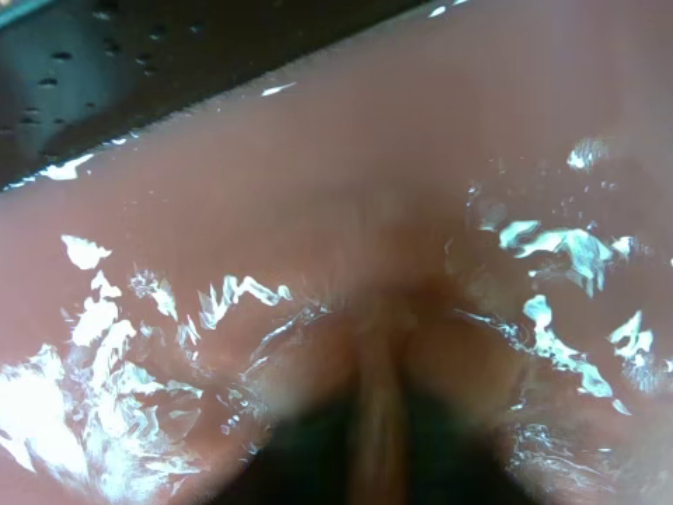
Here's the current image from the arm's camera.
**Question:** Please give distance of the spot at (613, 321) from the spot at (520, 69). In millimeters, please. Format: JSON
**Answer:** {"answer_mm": 55}

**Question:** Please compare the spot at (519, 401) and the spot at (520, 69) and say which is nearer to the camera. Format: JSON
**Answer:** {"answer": "spot at (520, 69)"}

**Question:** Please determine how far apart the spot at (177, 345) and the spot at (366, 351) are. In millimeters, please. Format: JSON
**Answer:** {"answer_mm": 42}

